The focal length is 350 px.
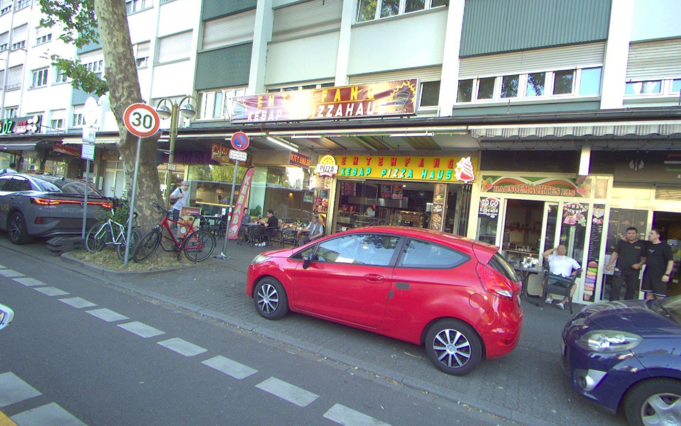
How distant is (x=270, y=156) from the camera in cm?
1268

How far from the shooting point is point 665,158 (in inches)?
287

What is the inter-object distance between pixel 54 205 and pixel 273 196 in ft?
22.6

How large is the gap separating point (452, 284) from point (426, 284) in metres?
0.28

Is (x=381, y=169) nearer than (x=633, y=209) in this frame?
No

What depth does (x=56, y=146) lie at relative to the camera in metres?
17.6

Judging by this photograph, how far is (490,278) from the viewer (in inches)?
148

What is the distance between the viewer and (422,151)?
9.91m

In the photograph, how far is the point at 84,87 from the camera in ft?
23.2

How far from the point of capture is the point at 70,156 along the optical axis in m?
20.1

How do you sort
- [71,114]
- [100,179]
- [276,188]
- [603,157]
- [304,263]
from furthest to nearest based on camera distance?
[71,114]
[100,179]
[276,188]
[603,157]
[304,263]

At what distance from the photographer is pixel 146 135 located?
651 cm

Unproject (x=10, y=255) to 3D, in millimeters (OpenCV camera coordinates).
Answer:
(-6725, 634, 7103)

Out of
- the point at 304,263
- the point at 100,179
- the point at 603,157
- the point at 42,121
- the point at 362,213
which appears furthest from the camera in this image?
the point at 42,121

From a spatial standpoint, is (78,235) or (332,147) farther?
(332,147)

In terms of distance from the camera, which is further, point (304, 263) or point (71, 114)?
point (71, 114)

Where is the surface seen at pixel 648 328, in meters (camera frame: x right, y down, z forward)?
(2.66, 0.88, 3.04)

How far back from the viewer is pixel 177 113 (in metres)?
10.2

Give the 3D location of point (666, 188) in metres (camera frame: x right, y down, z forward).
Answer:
(7.26, -0.73, 7.82)

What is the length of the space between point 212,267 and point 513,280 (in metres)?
6.08

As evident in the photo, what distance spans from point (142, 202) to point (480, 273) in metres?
6.56

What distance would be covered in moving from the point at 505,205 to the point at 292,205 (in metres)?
8.54

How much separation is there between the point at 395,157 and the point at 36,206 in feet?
28.9
